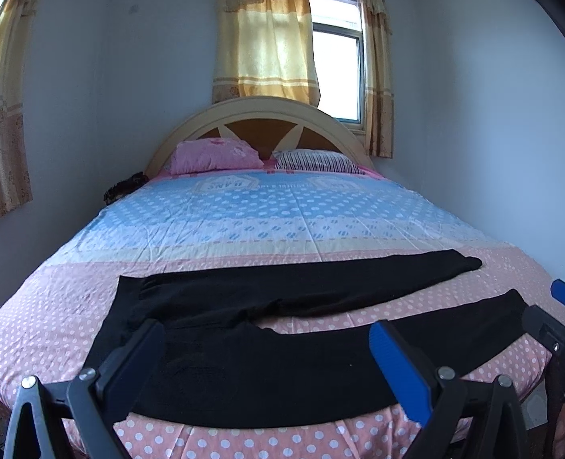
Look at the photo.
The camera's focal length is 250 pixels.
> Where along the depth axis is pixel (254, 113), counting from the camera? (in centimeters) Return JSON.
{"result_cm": 172.6}
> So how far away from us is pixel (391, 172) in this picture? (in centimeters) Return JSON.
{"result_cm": 208.4}
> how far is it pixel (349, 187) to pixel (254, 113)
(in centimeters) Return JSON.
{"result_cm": 101.7}
